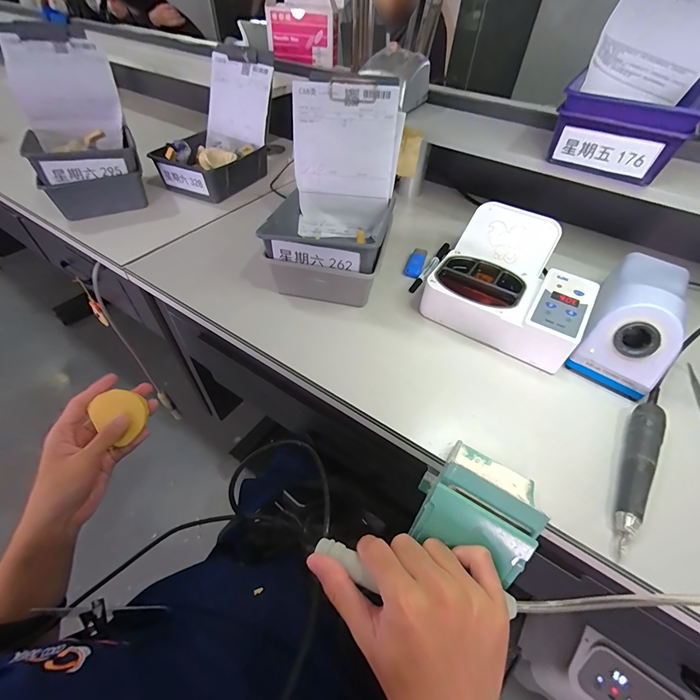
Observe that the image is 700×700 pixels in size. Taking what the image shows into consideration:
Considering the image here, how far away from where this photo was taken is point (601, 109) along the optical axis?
42.1 centimetres

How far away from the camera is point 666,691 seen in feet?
2.032

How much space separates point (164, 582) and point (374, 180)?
561 millimetres

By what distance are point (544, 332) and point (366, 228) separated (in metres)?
0.307

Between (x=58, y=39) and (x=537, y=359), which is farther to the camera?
(x=58, y=39)

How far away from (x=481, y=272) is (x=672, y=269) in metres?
0.247

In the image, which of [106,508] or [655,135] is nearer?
[655,135]

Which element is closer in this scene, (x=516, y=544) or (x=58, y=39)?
(x=516, y=544)

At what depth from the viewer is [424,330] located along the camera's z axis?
0.461 meters

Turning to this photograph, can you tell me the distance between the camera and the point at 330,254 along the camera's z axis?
0.424 meters

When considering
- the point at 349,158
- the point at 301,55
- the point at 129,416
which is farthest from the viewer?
the point at 301,55

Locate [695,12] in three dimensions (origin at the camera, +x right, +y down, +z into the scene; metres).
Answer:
(0.447, -0.436, 0.444)

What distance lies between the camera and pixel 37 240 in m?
0.780

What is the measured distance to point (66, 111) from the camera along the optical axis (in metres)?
0.588

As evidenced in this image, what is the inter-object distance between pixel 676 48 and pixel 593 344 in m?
0.443

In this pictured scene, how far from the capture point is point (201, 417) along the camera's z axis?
124.6 centimetres

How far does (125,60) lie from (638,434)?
1.095m

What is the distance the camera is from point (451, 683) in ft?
0.658

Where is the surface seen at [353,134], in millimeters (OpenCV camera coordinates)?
(5, -304, 485)

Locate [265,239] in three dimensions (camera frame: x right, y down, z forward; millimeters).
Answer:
(-103, -135, 418)

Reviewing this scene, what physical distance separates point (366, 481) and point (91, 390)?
370 mm

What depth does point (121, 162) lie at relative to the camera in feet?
1.809

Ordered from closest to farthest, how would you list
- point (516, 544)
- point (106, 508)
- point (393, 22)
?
point (516, 544)
point (106, 508)
point (393, 22)
